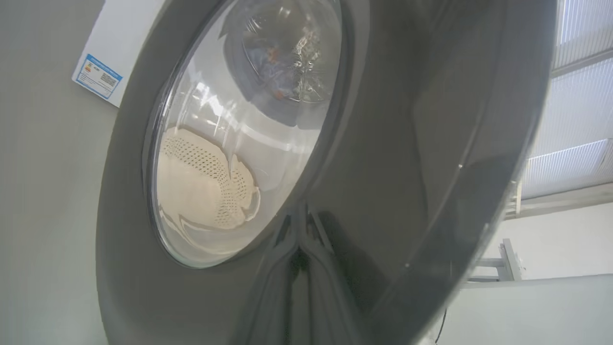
1. Please tell me the depth of the spot at (x=81, y=141) as seen from the camera.
around 48.6 cm
2. How far is the spot at (x=62, y=276) from where the picture was taken?
around 39.4 cm
3. From where this photo was taken, how far away is the spot at (x=97, y=171)?
around 49.3 cm
4. From where this photo was taken, how far away is the spot at (x=85, y=228)?
around 44.3 cm
5. I'd like the distance from the camera to the spot at (x=81, y=194).
around 45.8 cm
